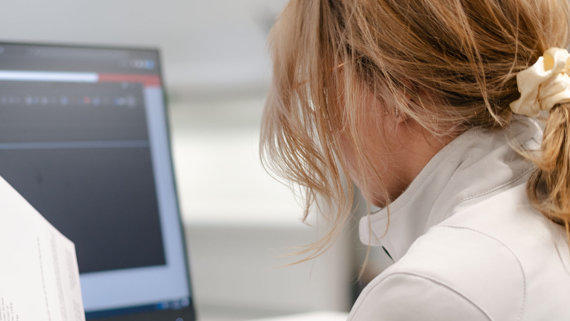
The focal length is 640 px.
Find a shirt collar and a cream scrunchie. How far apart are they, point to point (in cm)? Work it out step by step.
Shirt collar: at (453, 184), depth ≈ 53.5 cm
Cream scrunchie: at (548, 83), depth ≈ 49.8 cm
Offset in the image plane ≈ 10.0 cm
Depth offset = 53.5 − 49.8 = 3.7 cm
Distance = √(offset in the image plane² + depth offset²) = √(10.0² + 3.7²) = 10.7 cm
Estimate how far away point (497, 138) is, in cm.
53.5
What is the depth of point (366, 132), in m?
0.576
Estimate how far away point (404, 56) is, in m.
0.527
